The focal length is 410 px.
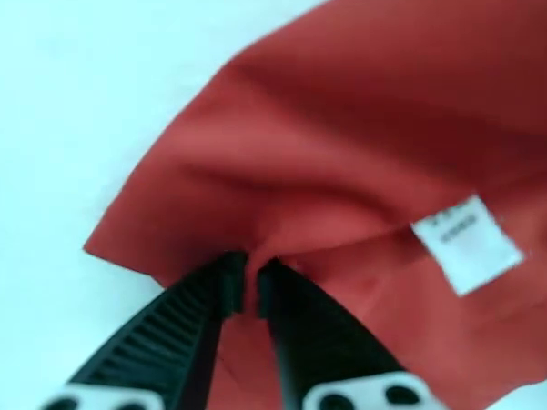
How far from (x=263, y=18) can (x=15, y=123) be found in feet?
0.224

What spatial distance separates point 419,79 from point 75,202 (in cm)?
10.0

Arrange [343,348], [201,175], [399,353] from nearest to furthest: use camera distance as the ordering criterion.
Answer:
[343,348] < [201,175] < [399,353]

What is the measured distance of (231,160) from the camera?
110 millimetres

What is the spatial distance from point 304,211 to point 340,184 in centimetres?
1.3

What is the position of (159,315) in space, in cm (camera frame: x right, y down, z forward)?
(-2.7, 2.6, 9.8)

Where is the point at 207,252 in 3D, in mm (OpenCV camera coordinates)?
(-20, 15, 128)

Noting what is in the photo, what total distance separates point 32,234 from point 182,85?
0.210 ft

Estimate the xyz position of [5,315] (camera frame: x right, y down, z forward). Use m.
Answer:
(-0.089, 0.037, 0.135)

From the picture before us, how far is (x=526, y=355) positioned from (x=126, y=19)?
0.587 feet

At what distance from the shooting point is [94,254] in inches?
4.92

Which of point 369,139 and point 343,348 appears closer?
point 343,348

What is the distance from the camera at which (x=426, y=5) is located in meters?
0.099

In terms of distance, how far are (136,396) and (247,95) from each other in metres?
0.072

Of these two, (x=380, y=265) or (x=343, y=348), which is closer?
(x=343, y=348)

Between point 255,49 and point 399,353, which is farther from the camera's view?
point 399,353

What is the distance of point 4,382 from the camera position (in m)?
0.150

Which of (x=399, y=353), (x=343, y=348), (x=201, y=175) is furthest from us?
(x=399, y=353)

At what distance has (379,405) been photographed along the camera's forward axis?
7.4 cm

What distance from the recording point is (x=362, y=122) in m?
0.112

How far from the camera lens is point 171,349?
0.089 meters

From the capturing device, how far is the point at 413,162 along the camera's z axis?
0.119 metres

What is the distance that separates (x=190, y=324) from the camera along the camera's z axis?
9.6cm
